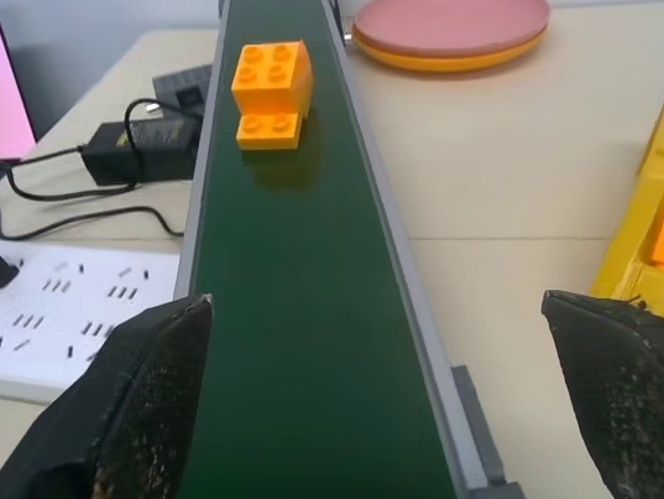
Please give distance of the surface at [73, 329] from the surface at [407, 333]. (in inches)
Roughly 7.2 inches
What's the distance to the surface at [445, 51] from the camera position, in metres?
Roughly 0.444 metres
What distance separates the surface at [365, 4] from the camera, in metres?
Roughly 0.609 metres
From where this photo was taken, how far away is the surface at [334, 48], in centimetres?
Roughly 37.8 centimetres
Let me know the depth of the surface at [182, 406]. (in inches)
Roughly 3.2 inches
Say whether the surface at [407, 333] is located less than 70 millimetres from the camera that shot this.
No
